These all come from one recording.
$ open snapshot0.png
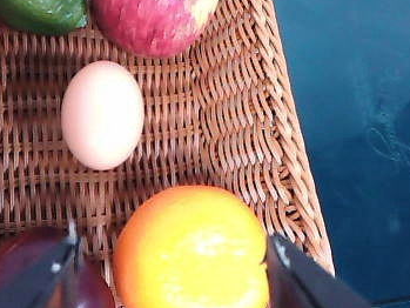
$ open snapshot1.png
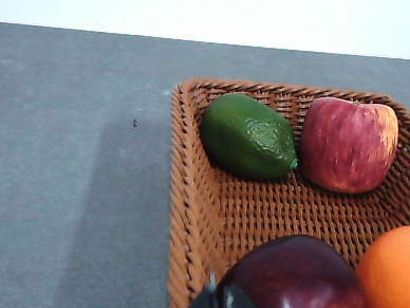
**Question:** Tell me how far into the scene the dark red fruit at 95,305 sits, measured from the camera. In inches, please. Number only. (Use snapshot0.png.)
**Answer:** 9.0

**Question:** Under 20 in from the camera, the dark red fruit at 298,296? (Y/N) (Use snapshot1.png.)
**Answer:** Y

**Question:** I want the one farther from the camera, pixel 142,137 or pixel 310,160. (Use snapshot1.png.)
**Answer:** pixel 142,137

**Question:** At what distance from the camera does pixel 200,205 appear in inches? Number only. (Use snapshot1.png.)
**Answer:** 10.7

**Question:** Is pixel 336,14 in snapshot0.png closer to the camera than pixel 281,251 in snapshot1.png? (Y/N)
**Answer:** N

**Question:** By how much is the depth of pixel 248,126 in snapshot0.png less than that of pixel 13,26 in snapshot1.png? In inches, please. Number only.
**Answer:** 15.0

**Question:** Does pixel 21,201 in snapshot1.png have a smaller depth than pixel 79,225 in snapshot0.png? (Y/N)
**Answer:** N

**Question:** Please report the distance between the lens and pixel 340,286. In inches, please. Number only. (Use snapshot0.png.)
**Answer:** 4.0

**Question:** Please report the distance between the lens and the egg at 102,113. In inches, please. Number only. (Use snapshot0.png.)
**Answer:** 10.5

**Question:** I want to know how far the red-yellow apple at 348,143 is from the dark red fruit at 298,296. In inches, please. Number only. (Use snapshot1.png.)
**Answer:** 6.5

